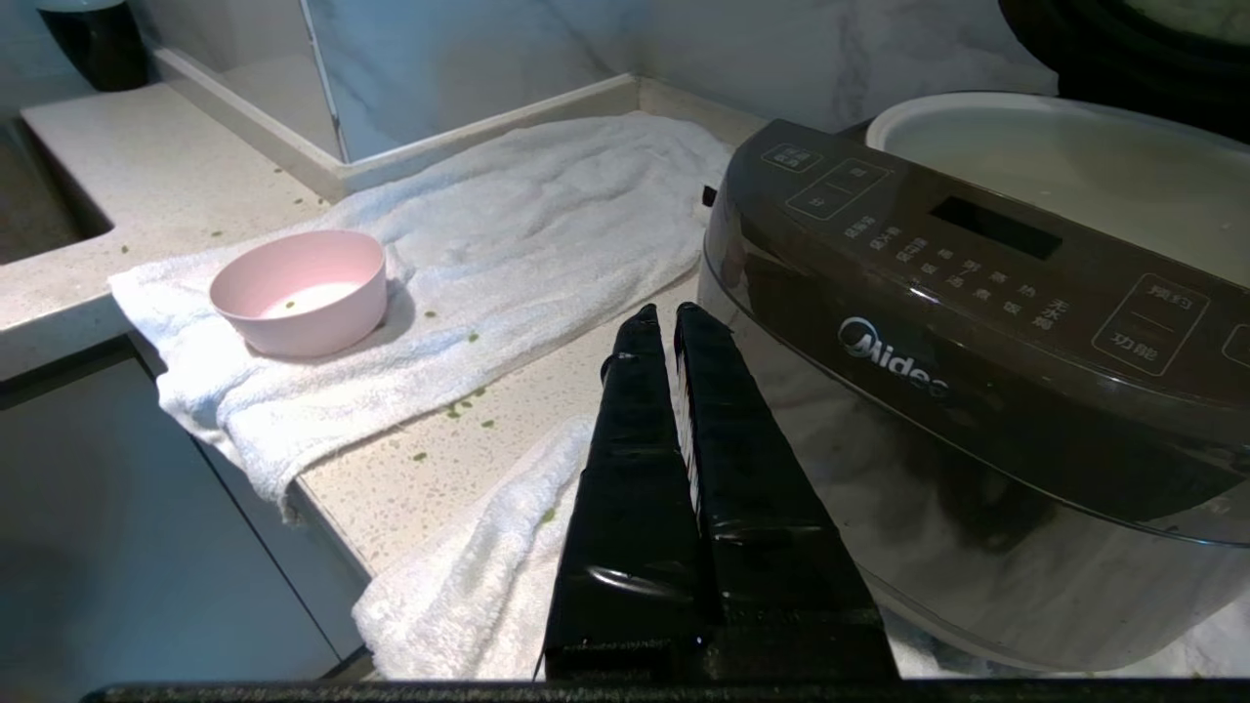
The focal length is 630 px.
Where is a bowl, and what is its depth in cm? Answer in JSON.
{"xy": [297, 294], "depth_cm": 49.2}
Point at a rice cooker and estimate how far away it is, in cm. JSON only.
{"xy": [974, 279], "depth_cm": 20.5}
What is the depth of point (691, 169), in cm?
66.1
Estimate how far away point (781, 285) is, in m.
0.236
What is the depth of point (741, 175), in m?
0.259
